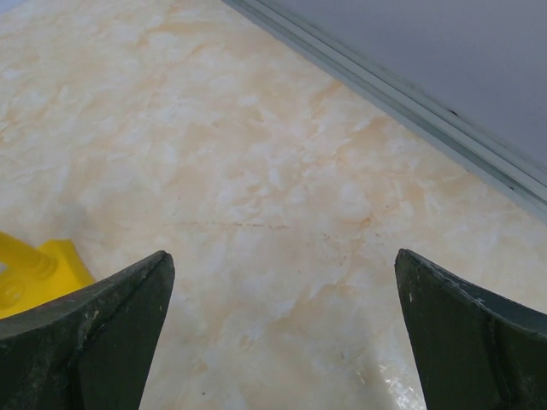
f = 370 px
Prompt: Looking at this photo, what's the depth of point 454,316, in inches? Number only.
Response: 3.7

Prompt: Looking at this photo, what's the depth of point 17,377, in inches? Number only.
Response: 2.6

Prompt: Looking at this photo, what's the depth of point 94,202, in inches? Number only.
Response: 10.6

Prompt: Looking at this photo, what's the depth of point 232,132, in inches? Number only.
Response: 11.3

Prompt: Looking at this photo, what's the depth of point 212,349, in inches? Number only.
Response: 8.2

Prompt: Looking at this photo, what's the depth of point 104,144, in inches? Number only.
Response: 11.6

